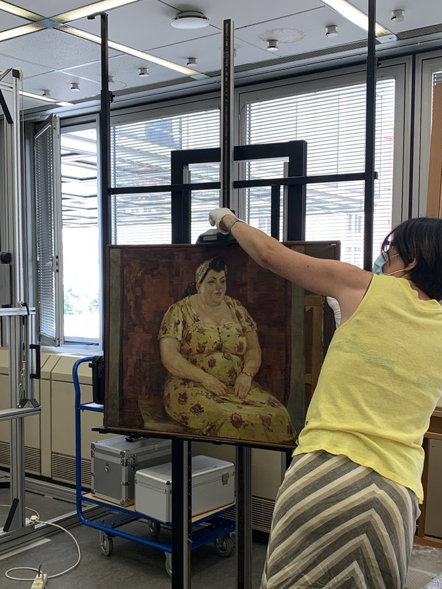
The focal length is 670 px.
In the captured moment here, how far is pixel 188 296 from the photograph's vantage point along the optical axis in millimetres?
2107

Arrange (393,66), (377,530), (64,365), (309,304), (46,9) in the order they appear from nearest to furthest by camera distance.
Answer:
(377,530) < (309,304) < (46,9) < (393,66) < (64,365)

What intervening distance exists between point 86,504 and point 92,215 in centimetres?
214

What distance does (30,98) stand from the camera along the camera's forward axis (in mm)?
4762

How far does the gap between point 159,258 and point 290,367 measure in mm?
545

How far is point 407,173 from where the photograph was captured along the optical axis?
11.9ft

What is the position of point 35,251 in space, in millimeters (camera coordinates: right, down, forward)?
(-1419, -324, 5135)

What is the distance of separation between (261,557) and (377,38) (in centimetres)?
276

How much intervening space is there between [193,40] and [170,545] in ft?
8.29

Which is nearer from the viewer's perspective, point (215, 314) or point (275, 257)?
point (275, 257)

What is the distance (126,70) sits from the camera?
3968mm

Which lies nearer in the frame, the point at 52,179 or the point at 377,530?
the point at 377,530

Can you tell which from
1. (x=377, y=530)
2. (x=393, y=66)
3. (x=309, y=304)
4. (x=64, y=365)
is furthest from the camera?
(x=64, y=365)

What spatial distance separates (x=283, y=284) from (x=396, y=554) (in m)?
0.83

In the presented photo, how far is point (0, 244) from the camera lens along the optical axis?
4.37 m

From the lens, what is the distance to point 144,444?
11.8ft

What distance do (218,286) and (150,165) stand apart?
9.21 feet

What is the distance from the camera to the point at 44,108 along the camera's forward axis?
501 cm

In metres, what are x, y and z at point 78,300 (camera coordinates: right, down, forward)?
(-1.10, 0.05, 5.16)

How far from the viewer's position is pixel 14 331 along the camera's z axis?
360 centimetres

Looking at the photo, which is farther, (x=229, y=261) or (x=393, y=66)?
(x=393, y=66)

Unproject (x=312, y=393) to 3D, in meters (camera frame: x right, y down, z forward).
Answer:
(0.28, 0.30, 2.00)

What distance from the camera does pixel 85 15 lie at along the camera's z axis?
3.15 m
